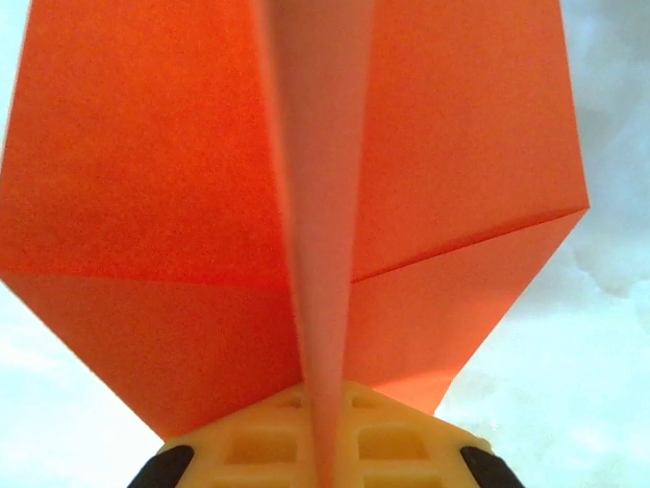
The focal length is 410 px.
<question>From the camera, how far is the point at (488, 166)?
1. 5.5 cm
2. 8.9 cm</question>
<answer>2. 8.9 cm</answer>
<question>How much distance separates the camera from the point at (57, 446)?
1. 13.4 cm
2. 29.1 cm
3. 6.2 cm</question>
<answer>1. 13.4 cm</answer>
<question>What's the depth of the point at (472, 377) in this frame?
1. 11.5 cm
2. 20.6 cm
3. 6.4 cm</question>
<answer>1. 11.5 cm</answer>
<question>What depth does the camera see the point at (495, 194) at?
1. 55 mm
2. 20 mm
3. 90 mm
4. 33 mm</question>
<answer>3. 90 mm</answer>
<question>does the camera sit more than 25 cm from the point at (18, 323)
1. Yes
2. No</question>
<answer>2. No</answer>
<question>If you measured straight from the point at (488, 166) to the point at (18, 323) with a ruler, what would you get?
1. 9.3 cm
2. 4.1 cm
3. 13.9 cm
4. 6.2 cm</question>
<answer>3. 13.9 cm</answer>
